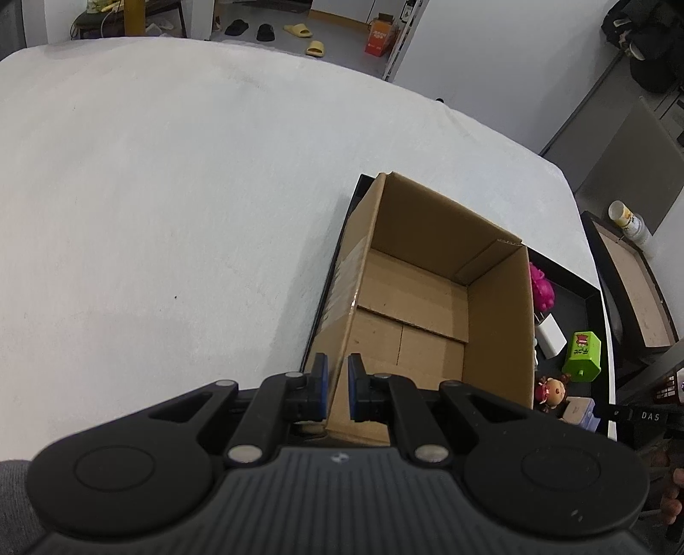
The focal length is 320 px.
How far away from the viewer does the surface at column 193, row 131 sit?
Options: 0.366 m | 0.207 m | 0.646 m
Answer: 0.366 m
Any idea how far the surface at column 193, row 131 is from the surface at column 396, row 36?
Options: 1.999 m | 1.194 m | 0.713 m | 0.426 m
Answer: 1.999 m
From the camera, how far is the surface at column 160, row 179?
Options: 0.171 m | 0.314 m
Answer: 0.314 m
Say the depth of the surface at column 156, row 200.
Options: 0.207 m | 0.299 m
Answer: 0.299 m
